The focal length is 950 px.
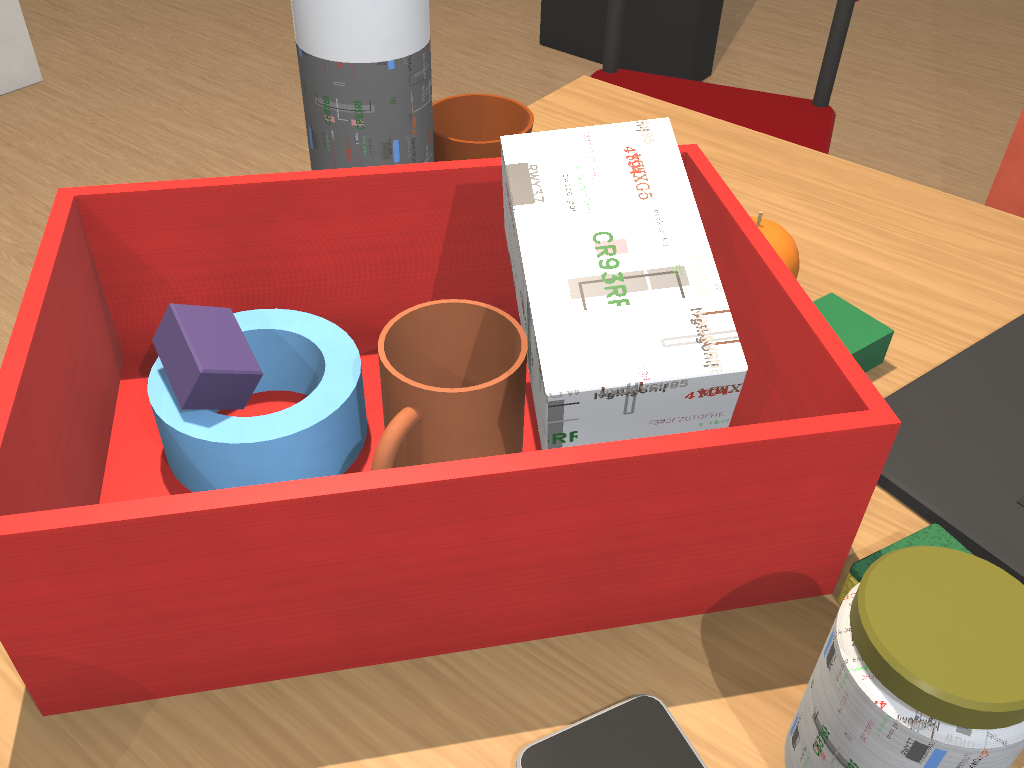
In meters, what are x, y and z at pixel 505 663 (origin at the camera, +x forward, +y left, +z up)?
(0.450, 0.003, -0.132)

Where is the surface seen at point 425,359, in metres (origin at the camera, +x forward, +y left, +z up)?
(0.521, 0.047, 0.013)

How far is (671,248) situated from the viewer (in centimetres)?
44.6

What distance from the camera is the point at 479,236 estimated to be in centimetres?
60.1

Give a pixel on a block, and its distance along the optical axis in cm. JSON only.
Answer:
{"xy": [206, 357], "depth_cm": 48.7}

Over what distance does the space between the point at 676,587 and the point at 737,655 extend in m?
0.044

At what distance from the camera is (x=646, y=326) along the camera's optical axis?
42.3cm

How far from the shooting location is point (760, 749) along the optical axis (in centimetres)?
42.0

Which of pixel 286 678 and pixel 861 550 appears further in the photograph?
pixel 861 550

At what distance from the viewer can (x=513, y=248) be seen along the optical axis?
1.625ft

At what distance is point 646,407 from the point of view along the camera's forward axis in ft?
1.395

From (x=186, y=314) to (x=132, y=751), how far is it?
8.51 inches

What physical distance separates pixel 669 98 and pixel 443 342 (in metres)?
1.281

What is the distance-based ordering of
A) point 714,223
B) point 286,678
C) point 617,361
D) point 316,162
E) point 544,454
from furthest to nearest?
1. point 316,162
2. point 714,223
3. point 286,678
4. point 617,361
5. point 544,454

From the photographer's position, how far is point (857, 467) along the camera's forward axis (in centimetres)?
42.1

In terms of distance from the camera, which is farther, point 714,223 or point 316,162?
point 316,162

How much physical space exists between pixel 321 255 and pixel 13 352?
203 millimetres

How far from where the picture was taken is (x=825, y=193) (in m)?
0.798
